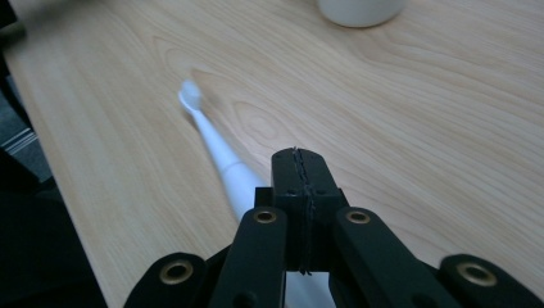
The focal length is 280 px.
measured depth of the toothbrush seen at (214, 145): 18.6 centimetres
nearest pick (the spot at (46, 87), the spot at (493, 136)): the spot at (493, 136)
distance from camera to the spot at (262, 71): 21.7 centimetres
the spot at (99, 256) depth: 16.1 centimetres
distant one of the spot at (372, 285), the spot at (193, 168): the spot at (193, 168)
estimated depth of the spot at (178, 144): 19.4 centimetres
